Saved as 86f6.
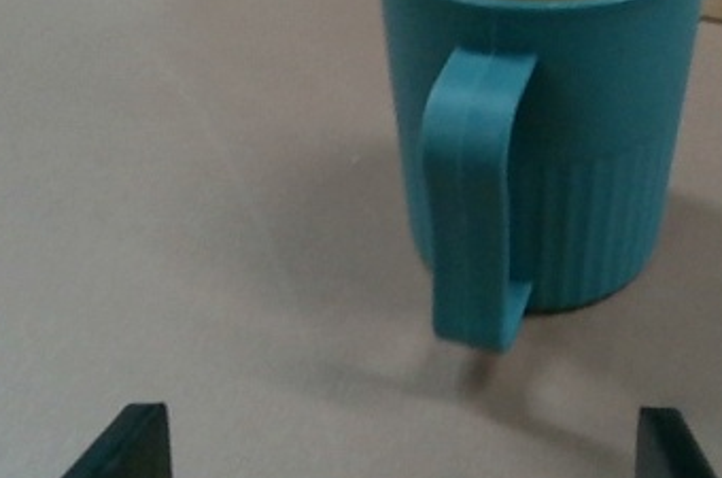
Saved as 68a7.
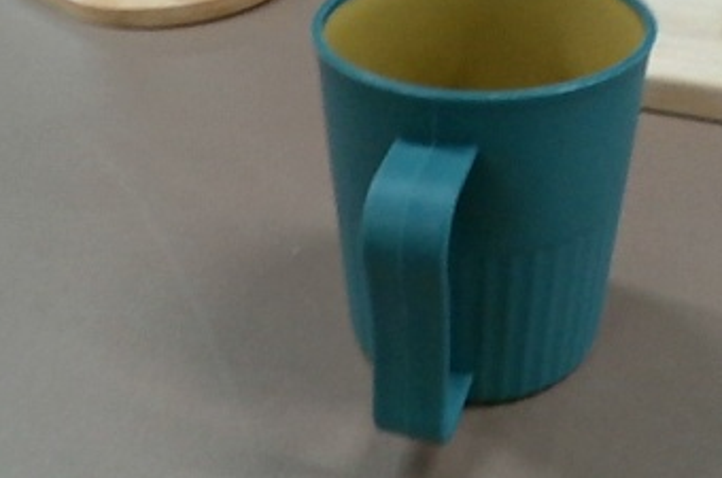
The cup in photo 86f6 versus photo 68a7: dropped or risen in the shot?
risen
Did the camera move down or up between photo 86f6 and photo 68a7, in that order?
up
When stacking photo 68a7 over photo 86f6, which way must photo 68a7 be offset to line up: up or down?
up
